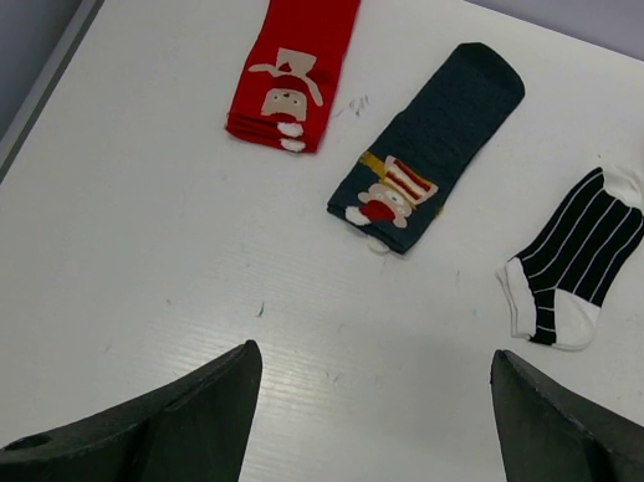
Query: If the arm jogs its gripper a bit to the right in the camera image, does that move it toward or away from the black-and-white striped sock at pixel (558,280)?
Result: toward
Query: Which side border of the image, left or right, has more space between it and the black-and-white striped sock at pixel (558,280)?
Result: left
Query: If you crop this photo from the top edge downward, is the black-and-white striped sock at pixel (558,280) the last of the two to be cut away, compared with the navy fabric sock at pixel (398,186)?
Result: yes
